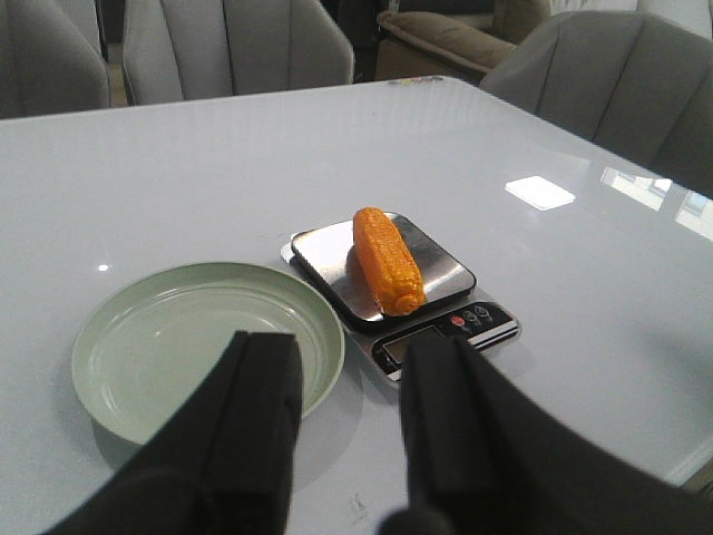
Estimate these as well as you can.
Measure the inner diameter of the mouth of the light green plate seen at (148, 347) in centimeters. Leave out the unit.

18.2

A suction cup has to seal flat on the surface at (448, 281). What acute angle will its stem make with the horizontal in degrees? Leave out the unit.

89

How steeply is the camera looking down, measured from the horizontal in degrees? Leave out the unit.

36

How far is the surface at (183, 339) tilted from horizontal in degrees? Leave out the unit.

4

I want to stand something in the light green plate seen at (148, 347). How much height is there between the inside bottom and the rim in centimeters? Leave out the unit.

2.2

